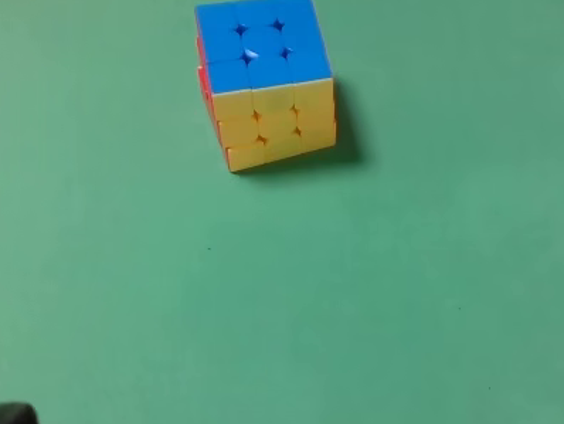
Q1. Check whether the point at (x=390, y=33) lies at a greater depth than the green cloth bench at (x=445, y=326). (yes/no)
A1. Yes

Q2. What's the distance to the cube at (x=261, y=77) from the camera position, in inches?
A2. 15.4 inches

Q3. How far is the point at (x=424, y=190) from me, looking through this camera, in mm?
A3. 422 millimeters

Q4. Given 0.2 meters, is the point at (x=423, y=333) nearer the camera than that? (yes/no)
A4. No

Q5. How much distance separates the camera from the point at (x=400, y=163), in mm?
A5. 432 millimeters

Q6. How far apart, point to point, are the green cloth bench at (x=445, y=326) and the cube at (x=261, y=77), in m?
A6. 0.140 meters

